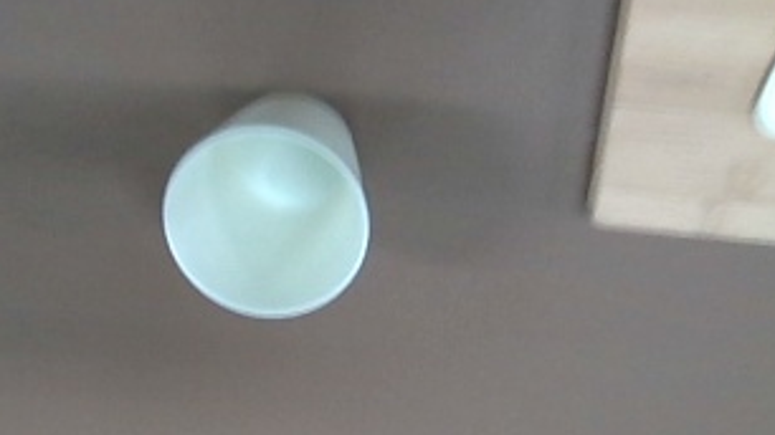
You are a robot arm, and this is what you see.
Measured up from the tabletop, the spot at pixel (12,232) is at 0.0cm.
